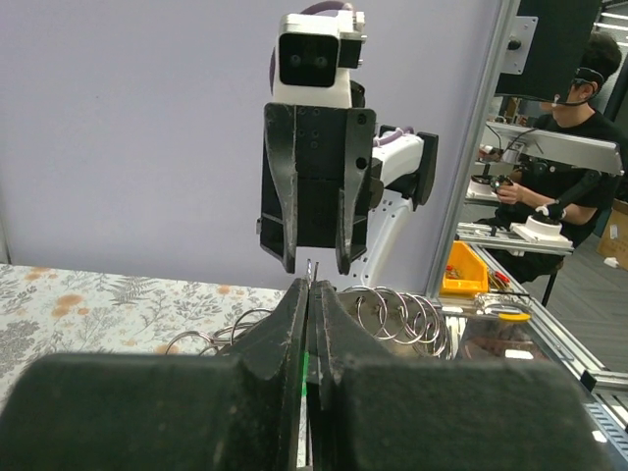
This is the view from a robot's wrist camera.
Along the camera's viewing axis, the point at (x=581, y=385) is 701 millimetres out.
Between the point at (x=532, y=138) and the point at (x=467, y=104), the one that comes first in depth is the point at (x=467, y=104).
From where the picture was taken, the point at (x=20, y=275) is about 813 millimetres away.
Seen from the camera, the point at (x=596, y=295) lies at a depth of 3185 millimetres.
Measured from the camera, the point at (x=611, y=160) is 883 millimetres away.
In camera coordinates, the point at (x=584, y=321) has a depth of 2747 millimetres.
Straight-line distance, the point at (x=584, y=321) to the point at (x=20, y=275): 3275 millimetres.
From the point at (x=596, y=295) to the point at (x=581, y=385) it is 3117 millimetres.
